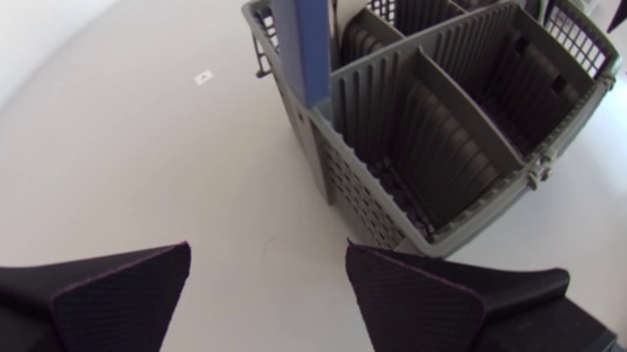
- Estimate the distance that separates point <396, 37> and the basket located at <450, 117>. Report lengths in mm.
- It's about 49 millimeters.
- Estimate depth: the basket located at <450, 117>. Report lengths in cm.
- Its depth is about 13.1 centimeters.
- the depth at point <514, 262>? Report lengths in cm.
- 17.9 centimeters or so.
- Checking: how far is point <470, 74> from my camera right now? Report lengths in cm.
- That's 17.5 centimeters.
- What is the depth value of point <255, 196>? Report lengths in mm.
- Its depth is about 223 millimeters.
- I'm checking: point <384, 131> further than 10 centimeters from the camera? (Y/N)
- Y
